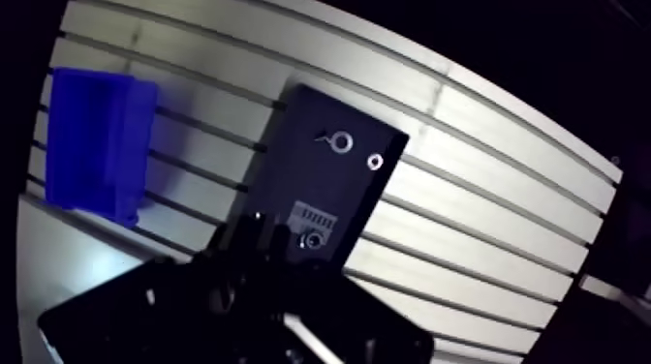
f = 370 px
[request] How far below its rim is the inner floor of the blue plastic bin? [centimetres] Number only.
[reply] 7.3
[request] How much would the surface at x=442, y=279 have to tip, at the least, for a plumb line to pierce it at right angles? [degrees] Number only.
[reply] 0
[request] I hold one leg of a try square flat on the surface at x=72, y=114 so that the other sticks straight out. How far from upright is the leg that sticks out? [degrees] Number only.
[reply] 82
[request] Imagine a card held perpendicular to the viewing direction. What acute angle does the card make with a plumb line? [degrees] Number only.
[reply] 77
